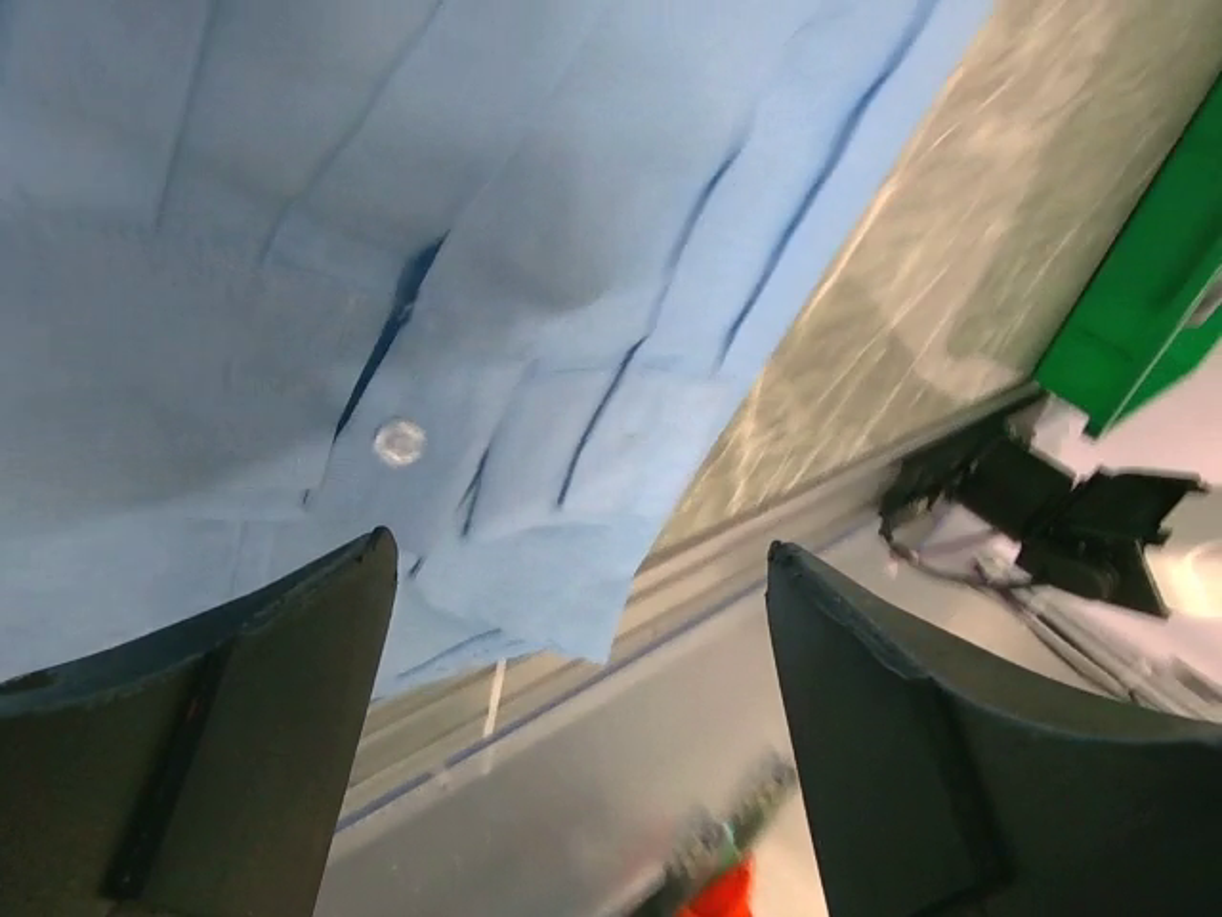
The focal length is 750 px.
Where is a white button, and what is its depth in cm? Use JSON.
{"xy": [401, 440], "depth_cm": 18.2}
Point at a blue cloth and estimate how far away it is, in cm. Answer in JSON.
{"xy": [524, 234], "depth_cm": 16.6}
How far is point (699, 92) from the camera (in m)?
0.171
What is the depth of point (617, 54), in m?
0.153
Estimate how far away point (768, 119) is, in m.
0.190
